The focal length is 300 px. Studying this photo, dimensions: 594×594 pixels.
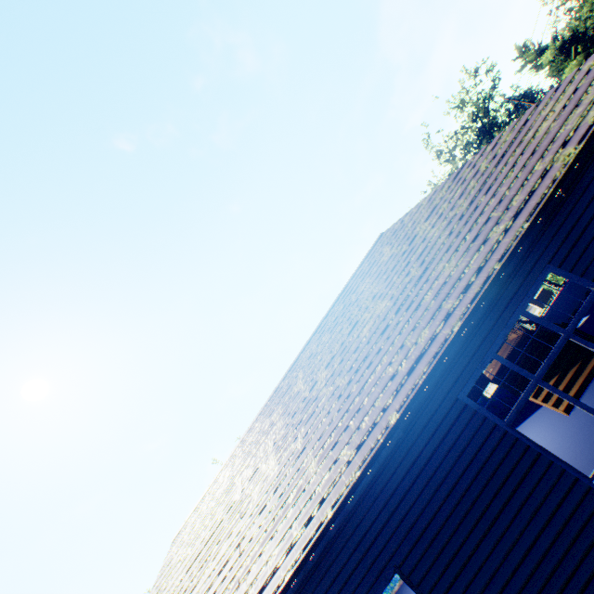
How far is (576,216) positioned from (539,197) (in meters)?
0.69

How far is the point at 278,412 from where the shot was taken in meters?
10.4

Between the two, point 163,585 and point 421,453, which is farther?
point 163,585

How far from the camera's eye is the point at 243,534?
761 centimetres

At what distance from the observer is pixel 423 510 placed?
5.08 meters

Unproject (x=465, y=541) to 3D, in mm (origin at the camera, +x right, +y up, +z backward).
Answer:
(2703, -3924, -4766)

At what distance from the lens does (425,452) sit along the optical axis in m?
5.30

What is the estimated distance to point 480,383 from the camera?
37.6 ft

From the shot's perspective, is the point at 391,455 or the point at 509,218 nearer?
the point at 391,455

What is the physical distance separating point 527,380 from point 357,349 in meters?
6.82

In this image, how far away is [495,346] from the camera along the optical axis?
5.30 meters

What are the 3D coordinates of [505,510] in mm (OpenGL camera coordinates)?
(3286, -3374, -4684)

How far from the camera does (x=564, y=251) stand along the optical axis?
5297 millimetres

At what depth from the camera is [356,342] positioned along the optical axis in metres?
8.45

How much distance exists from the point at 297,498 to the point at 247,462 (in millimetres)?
4199

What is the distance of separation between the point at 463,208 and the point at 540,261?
2844 mm

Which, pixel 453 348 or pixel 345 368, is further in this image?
pixel 345 368

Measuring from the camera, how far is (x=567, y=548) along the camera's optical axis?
4.32 m

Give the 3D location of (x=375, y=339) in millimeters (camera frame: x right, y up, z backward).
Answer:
(2024, -1090, -7664)

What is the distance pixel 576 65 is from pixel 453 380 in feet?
110

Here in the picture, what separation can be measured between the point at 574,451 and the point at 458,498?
14.8ft

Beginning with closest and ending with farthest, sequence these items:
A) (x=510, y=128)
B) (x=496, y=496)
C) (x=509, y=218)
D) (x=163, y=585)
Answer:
1. (x=496, y=496)
2. (x=509, y=218)
3. (x=510, y=128)
4. (x=163, y=585)

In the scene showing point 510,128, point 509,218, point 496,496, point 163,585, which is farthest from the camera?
point 163,585
